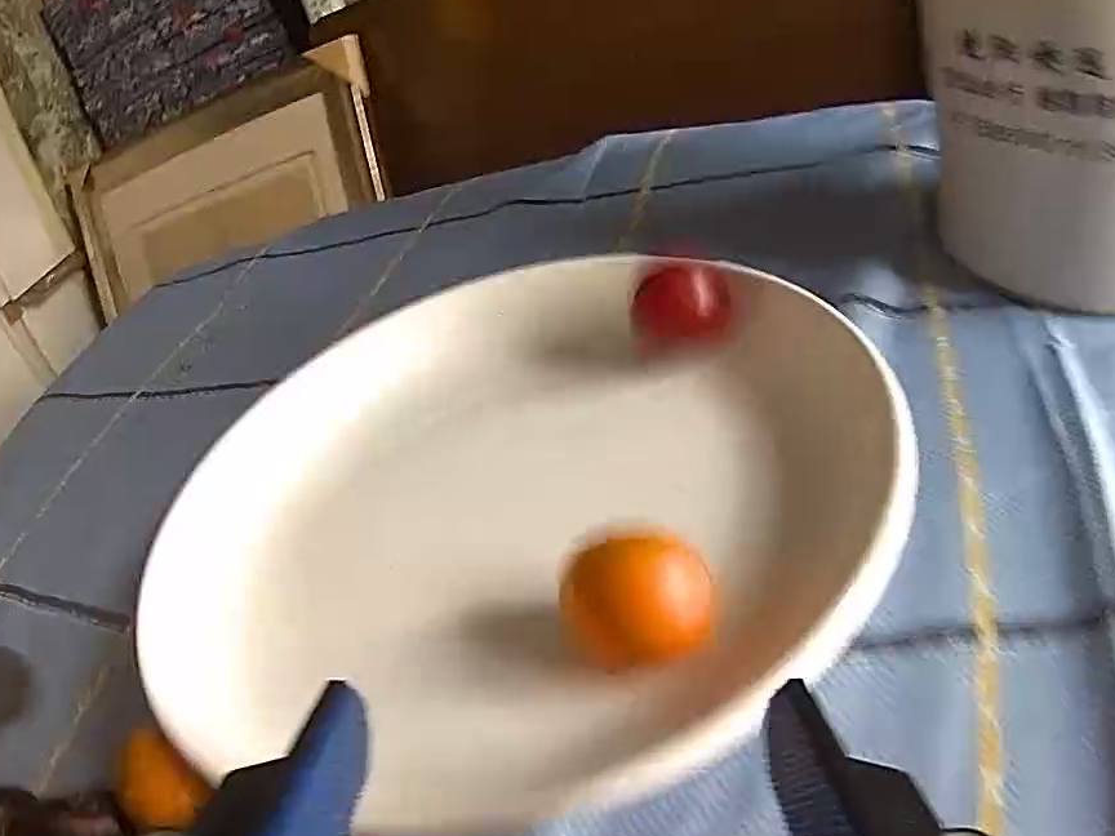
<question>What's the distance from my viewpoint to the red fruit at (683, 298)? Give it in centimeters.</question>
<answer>29.0</answer>
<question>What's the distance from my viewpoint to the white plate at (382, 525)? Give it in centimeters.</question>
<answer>28.6</answer>
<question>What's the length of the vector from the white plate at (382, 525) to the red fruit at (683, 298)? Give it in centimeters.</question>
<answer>14.0</answer>
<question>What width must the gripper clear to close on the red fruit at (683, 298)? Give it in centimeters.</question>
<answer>3.8</answer>
